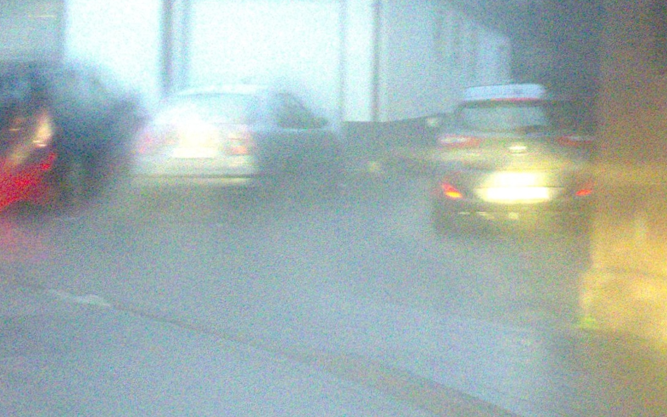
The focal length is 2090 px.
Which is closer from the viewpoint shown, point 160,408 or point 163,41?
point 160,408

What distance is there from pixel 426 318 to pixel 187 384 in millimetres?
3081

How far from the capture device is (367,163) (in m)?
28.4

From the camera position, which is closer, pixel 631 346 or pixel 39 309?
pixel 631 346

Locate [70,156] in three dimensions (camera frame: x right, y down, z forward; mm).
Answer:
(-3037, -595, 24288)

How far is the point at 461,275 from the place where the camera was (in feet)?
55.8

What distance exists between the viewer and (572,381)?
34.7 ft

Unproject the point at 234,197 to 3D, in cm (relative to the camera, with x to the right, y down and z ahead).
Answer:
(-107, -12, 2268)

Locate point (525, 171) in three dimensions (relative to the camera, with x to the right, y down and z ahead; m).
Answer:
(1.89, -0.36, 20.59)

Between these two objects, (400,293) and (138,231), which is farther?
(138,231)

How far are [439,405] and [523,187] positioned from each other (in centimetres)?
1045

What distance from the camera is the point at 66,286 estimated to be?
16.6m

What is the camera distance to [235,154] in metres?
22.6

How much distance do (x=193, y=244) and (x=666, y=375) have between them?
9.73 m

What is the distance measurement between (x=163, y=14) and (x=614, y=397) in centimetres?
1922

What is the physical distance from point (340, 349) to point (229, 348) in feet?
2.57

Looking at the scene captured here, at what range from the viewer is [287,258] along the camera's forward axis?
61.9 ft

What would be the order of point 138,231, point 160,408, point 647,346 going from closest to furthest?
point 160,408 → point 647,346 → point 138,231

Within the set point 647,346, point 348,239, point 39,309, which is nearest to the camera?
point 647,346

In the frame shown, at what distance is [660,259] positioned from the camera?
12328mm

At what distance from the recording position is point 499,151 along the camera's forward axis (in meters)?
20.7

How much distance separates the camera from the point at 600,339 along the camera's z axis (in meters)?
12.8

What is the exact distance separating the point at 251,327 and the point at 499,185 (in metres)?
7.04
